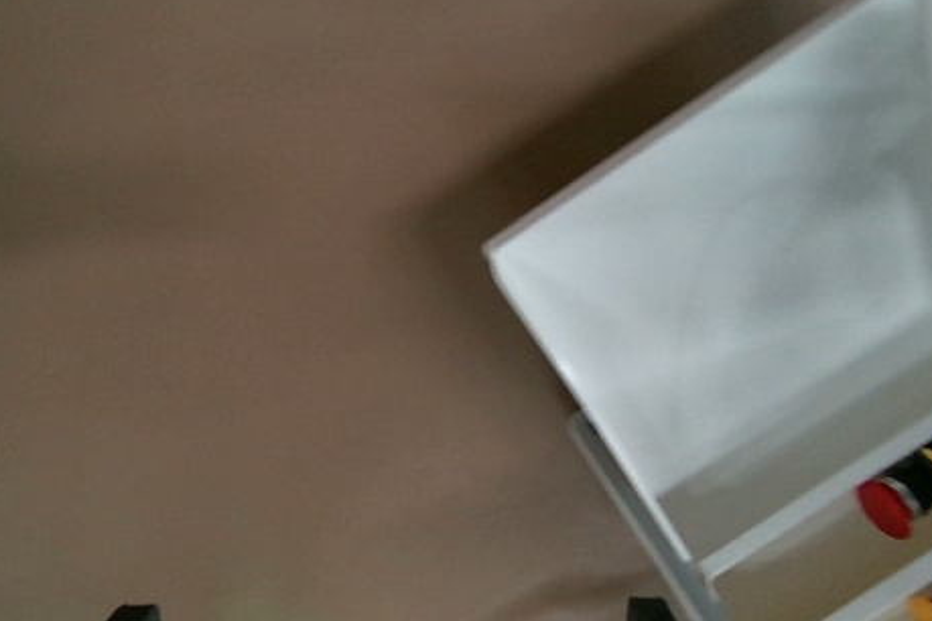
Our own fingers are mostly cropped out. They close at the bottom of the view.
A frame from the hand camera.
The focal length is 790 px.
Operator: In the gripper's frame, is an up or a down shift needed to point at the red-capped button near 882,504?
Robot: Down
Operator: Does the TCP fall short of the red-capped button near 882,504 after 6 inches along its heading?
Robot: Yep
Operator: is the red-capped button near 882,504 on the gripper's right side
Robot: Yep
